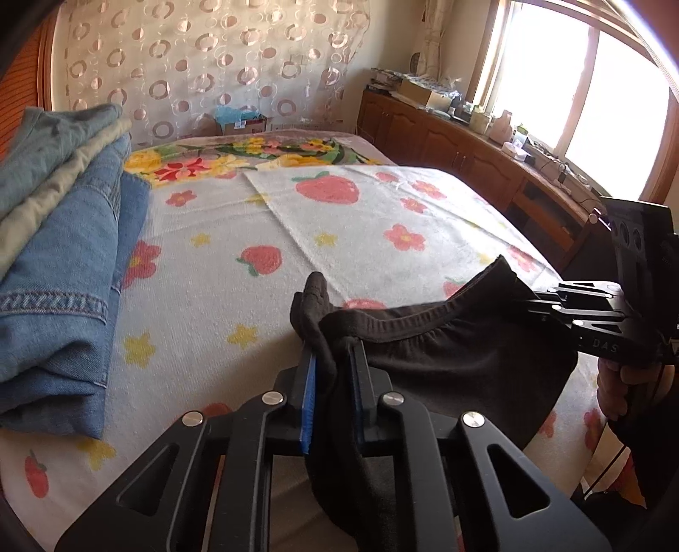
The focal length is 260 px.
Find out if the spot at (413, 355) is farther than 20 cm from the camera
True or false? False.
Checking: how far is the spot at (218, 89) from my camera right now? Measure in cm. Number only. 130.0
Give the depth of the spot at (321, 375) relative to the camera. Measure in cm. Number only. 10.0
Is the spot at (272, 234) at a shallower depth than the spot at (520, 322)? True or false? False.
